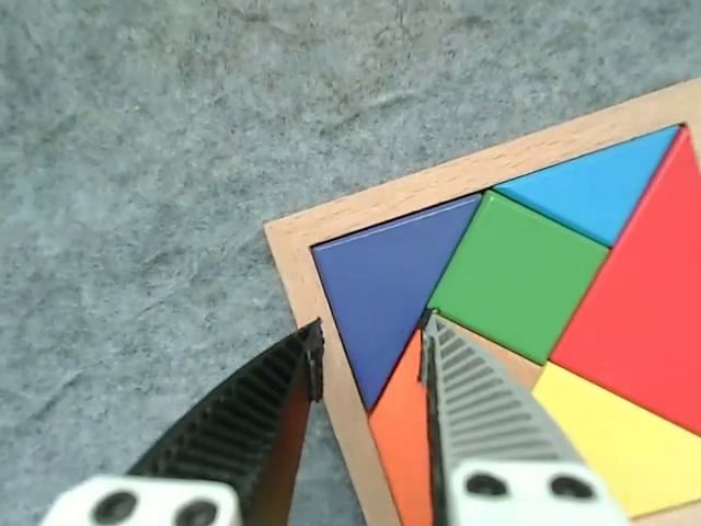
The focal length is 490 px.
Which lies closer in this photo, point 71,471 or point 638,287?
point 638,287

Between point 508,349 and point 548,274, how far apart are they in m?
0.022

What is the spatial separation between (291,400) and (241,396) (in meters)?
0.011

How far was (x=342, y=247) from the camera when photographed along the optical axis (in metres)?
0.134

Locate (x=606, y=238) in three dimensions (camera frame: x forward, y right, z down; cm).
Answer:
(12.8, 6.6, -0.7)

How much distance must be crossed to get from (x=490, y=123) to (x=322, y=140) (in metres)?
0.046

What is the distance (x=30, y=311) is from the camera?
0.484 feet

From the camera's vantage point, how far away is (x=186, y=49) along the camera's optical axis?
138mm

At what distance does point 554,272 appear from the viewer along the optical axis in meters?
0.130

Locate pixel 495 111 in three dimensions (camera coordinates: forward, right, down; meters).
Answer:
(0.135, 0.039, -0.041)

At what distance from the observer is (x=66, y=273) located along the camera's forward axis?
14.6cm

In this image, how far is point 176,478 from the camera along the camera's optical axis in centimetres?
7.8

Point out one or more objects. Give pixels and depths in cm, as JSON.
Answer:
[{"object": "dark blue triangle", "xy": [382, 273], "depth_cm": 13.2}, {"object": "green square", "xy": [514, 273], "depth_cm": 13.0}]

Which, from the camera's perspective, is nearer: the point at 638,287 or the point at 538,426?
the point at 538,426

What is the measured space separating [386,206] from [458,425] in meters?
0.063

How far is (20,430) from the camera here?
0.501ft

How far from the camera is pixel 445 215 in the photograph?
0.429ft

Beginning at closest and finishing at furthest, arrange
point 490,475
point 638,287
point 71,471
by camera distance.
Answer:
point 490,475 → point 638,287 → point 71,471
